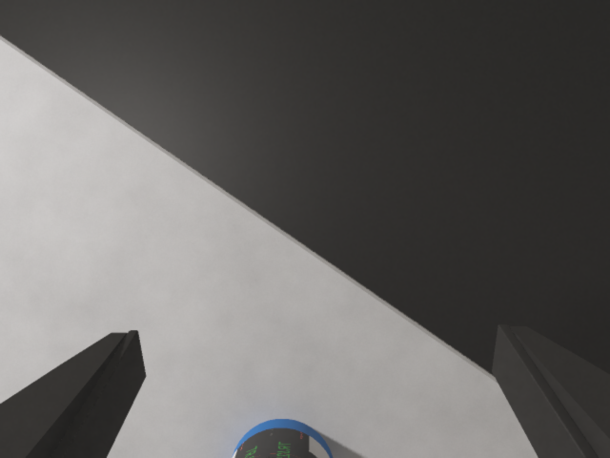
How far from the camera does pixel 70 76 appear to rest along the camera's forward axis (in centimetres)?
107.2

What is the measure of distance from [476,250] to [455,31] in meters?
0.479

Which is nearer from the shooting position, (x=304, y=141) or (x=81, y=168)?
(x=81, y=168)

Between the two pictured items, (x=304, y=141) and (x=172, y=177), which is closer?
(x=172, y=177)

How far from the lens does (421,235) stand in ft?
3.463

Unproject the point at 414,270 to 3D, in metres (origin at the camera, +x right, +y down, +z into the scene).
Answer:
(0.237, 0.090, 1.054)

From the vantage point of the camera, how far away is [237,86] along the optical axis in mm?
1067

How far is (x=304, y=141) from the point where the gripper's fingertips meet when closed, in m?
0.973

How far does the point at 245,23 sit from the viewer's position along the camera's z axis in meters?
1.069

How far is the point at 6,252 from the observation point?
31.1 cm

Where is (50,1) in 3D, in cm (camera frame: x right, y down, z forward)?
(-56.4, -50.3, 107.6)

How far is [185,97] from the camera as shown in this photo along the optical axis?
1068 mm

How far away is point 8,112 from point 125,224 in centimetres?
10.5

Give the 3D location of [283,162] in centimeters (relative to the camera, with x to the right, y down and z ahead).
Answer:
(-4.7, -14.5, 106.2)

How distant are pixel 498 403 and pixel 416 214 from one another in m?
0.775

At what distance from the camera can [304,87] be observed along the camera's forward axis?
106.5 centimetres

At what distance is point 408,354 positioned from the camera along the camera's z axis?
0.306 meters

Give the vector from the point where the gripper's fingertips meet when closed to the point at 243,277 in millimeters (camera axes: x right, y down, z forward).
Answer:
(-42, 2, 193)

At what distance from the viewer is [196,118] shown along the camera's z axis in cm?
106.7

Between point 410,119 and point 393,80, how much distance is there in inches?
3.68

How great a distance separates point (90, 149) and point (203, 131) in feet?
2.549

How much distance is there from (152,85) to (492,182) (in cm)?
77.4

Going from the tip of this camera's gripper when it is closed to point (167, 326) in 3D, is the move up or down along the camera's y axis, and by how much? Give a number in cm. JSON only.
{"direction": "down", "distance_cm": 3.3}

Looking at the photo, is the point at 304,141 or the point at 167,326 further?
the point at 304,141

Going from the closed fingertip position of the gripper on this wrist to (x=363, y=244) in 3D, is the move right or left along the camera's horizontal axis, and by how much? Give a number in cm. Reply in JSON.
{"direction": "right", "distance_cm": 12.4}
